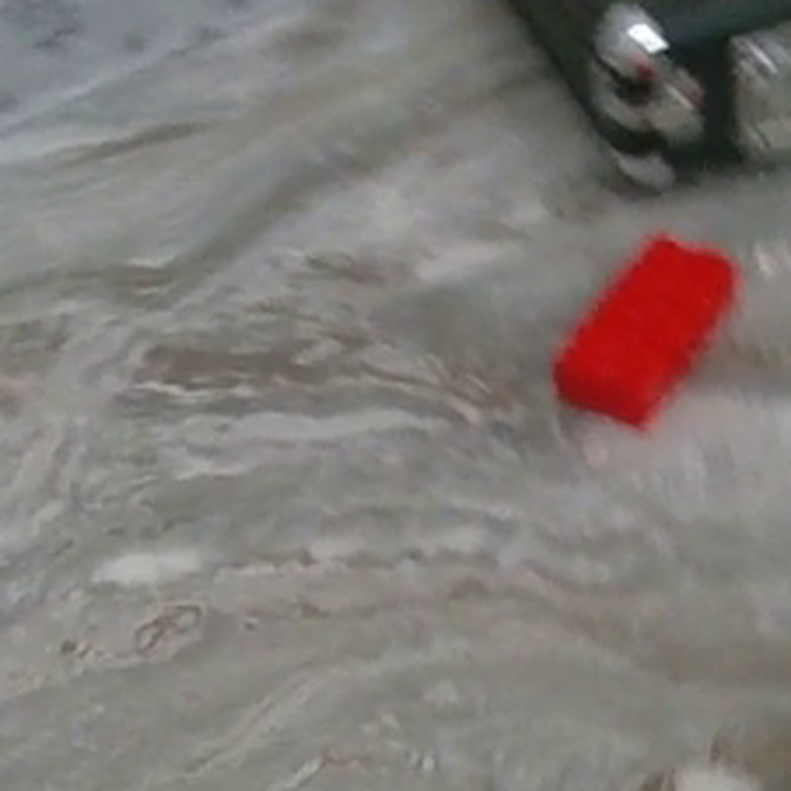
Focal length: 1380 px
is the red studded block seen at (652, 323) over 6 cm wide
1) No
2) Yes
1) No
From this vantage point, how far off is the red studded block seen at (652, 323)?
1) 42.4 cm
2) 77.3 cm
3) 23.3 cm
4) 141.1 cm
1) 42.4 cm
